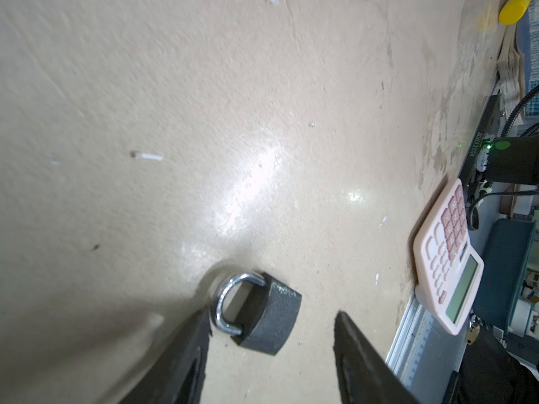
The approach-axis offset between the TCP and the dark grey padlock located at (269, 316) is 12 millimeters.
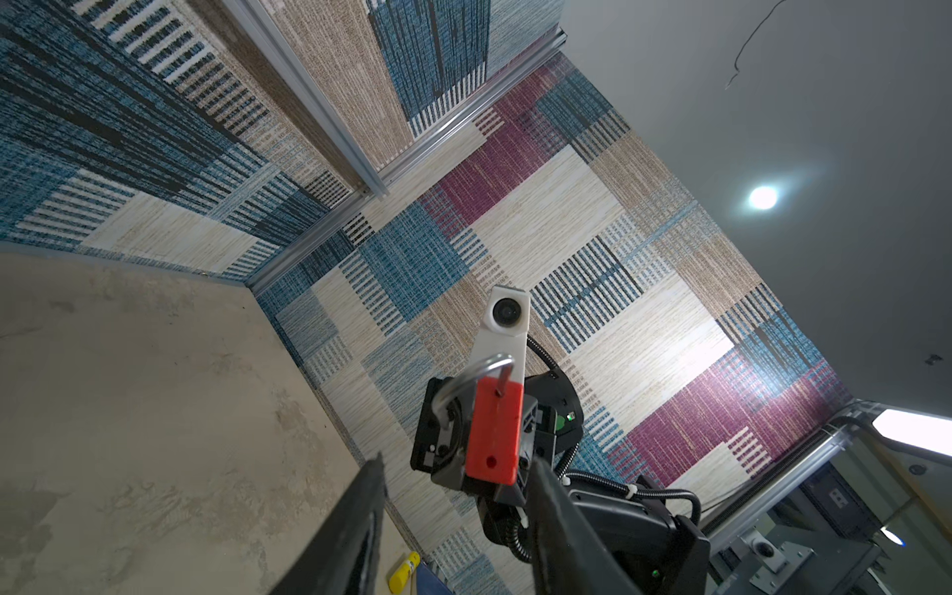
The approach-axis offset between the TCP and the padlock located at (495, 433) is 40 millimeters.
